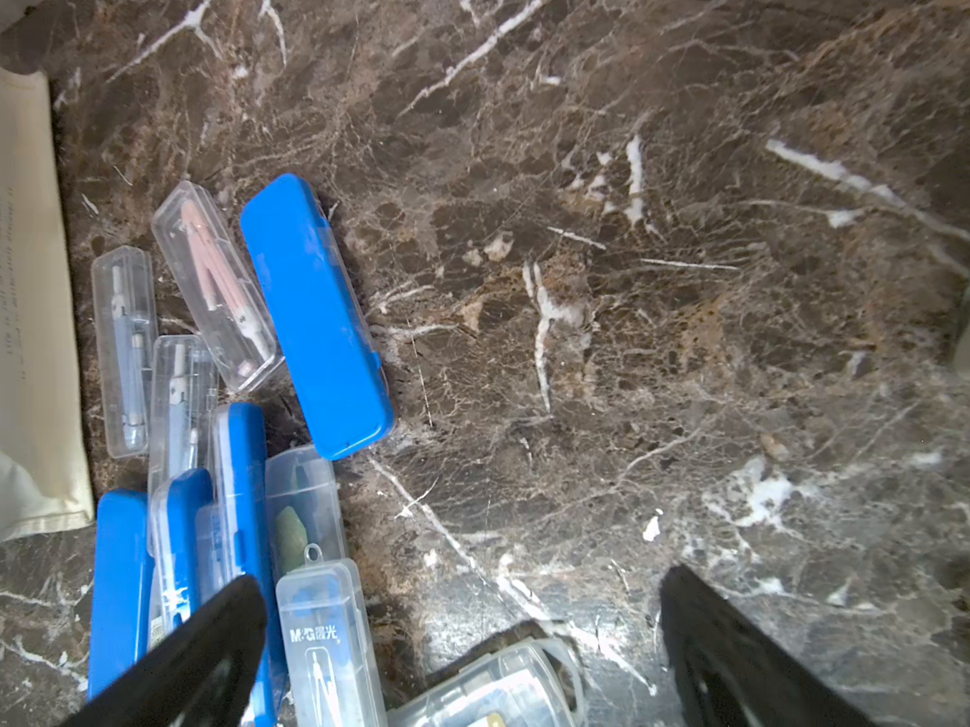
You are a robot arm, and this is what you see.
nearest pick (the marble at (x=670, y=210), the case at (x=221, y=294)): The marble.
the case at (x=221, y=294) measured length: 13.9 cm.
